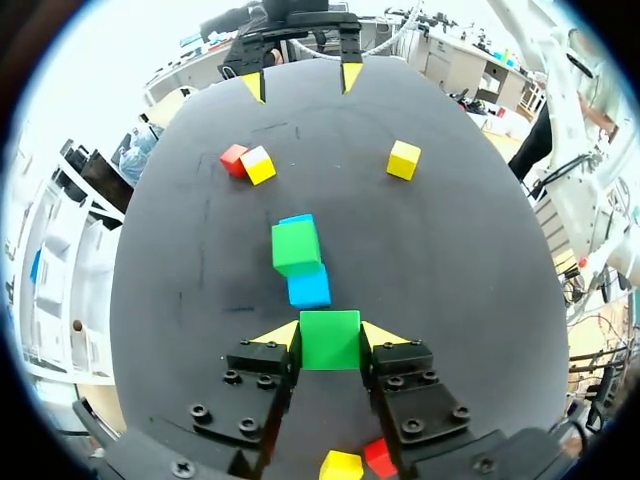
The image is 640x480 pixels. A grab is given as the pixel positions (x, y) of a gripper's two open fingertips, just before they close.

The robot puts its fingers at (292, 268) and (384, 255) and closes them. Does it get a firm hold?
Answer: No

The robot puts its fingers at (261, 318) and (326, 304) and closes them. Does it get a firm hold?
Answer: No

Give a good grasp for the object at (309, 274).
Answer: [[271, 275], [335, 266]]

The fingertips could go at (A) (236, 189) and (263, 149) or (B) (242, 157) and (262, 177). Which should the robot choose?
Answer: A

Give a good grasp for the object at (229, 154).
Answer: [[233, 188], [273, 149]]

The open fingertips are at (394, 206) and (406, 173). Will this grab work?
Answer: No

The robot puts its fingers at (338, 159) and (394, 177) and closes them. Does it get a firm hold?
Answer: No

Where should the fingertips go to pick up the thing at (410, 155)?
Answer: [[382, 157], [422, 173]]

